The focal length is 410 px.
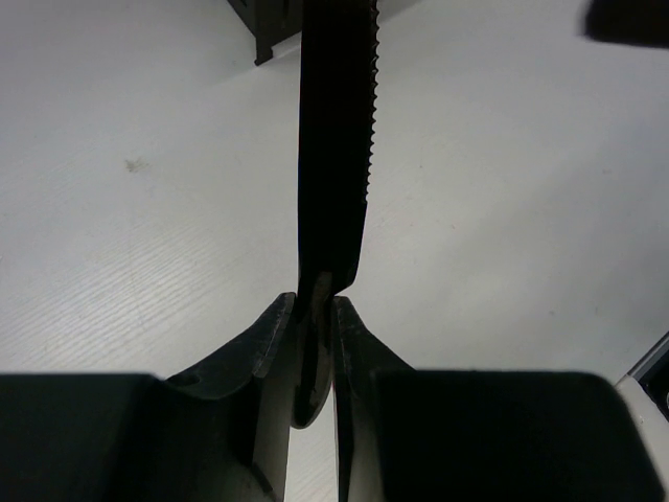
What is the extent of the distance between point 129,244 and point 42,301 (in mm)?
82

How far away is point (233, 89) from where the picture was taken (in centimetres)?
39.6

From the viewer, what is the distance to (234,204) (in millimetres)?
374

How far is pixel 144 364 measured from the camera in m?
0.337

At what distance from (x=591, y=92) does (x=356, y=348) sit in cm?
51.7

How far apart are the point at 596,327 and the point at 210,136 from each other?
0.424m

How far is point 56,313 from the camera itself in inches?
13.16

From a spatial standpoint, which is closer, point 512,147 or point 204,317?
point 204,317

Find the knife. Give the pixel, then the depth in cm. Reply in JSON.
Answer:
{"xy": [335, 136], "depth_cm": 10.4}

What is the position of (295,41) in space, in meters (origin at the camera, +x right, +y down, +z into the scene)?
(-0.036, -0.221, 0.414)

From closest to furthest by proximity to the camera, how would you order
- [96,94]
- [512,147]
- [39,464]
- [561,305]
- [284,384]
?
[39,464]
[284,384]
[96,94]
[561,305]
[512,147]

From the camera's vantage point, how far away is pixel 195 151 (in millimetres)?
378

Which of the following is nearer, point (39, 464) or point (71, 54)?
point (39, 464)

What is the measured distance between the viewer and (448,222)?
40.4 centimetres

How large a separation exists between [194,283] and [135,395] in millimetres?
336

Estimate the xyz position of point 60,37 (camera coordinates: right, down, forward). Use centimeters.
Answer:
(-25.4, -20.8, 37.9)

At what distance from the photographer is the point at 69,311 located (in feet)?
1.102

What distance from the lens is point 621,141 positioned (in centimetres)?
45.7
